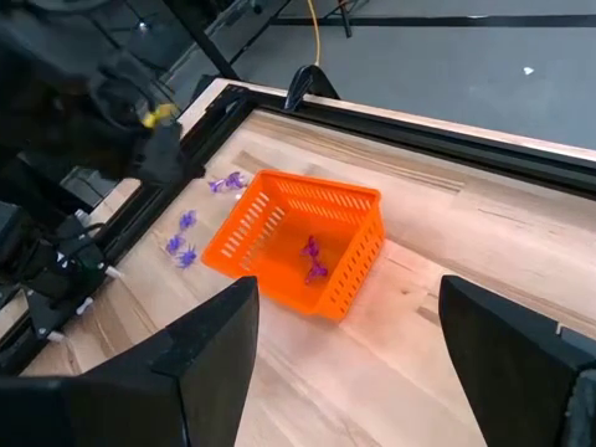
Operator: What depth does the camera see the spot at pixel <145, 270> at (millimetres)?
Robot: 528 millimetres
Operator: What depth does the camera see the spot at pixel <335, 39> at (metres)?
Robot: 2.355 metres
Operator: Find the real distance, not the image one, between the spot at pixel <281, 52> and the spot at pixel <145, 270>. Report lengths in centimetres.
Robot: 239.0 centimetres
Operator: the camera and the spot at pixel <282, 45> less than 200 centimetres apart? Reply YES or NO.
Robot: NO
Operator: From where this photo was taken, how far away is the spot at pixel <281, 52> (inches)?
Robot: 102.8 inches
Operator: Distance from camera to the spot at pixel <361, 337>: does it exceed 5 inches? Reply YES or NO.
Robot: YES
